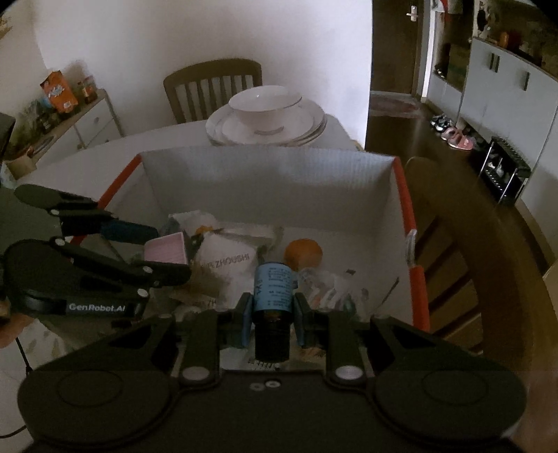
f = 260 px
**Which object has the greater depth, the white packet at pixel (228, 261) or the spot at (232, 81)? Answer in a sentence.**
That's the spot at (232, 81).

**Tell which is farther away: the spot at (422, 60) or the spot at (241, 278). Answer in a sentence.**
That would be the spot at (422, 60).

